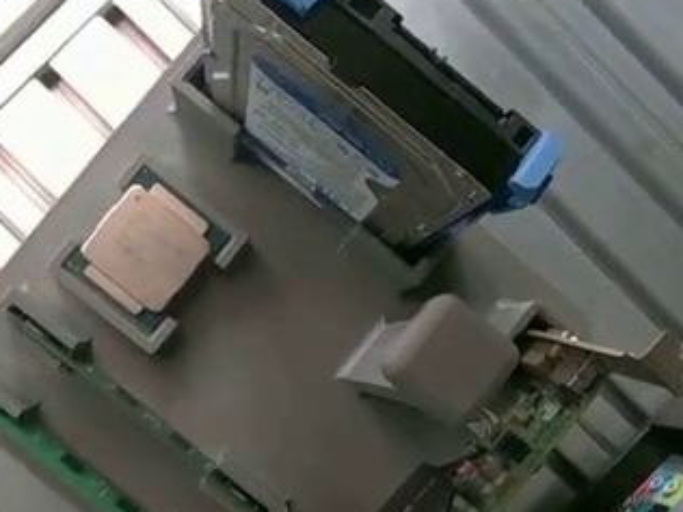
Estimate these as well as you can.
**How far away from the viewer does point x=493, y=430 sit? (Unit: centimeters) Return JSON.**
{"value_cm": 32.7}

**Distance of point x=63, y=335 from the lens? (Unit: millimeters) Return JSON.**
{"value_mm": 335}

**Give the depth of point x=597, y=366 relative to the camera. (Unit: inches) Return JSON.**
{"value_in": 11.9}

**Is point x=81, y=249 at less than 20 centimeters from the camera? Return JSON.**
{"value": false}

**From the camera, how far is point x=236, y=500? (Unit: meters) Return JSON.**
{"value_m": 0.338}

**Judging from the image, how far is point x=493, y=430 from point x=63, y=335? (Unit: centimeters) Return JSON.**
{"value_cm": 17.4}

